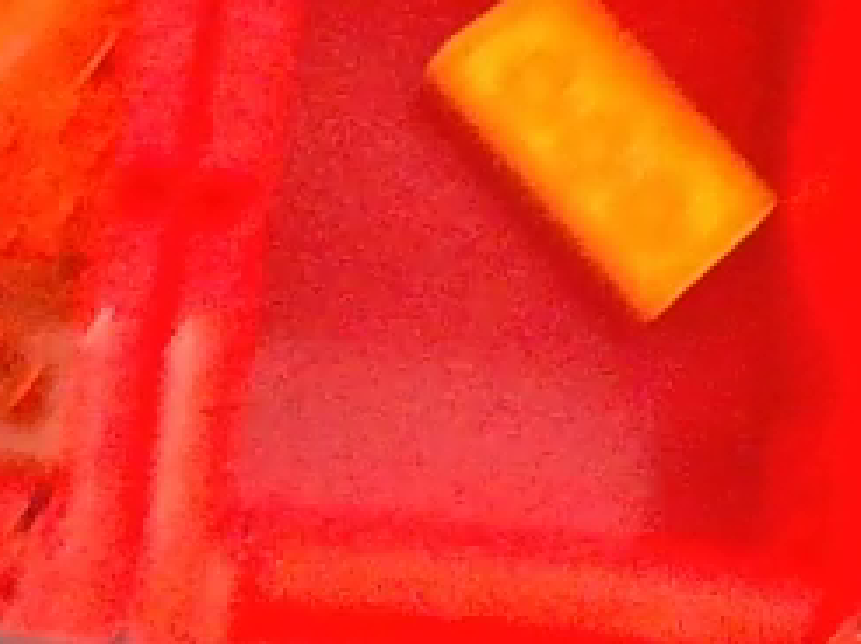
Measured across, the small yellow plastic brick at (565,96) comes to 3.4cm.
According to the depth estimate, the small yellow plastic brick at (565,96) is 25.8cm from the camera.
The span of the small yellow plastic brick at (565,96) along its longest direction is 6.4cm.
